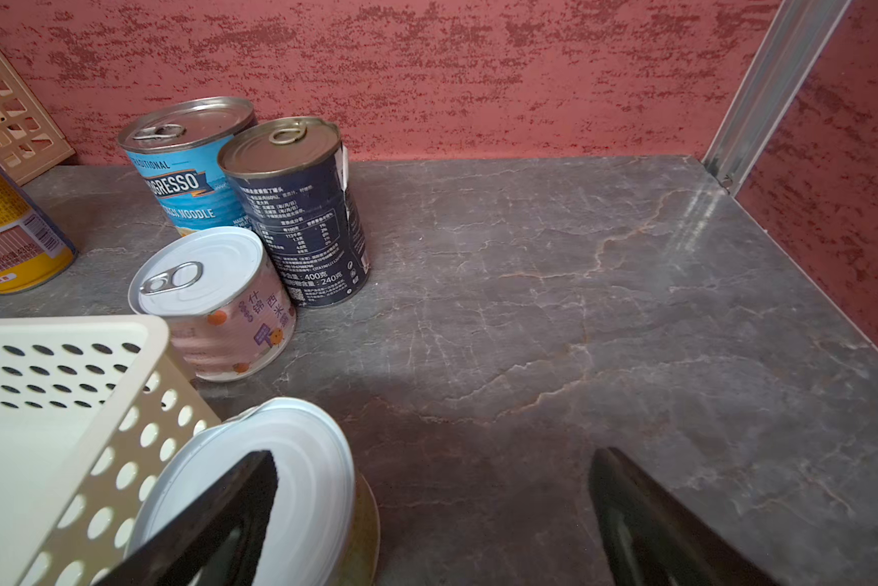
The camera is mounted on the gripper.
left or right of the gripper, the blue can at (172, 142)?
Left.
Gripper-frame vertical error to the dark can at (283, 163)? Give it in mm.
Up: 55 mm.
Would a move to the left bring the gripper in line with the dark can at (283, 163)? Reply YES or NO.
YES.
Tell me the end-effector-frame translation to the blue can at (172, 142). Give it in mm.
Left: 166 mm / up: 62 mm / forward: 167 mm.
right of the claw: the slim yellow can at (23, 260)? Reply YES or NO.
NO.
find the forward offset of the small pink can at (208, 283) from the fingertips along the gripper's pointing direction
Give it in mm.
112 mm.
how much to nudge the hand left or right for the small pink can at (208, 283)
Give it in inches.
Left: 5.1 in.
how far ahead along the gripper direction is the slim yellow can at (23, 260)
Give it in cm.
19.9 cm.
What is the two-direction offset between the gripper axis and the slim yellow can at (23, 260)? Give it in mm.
Left: 347 mm / down: 30 mm.
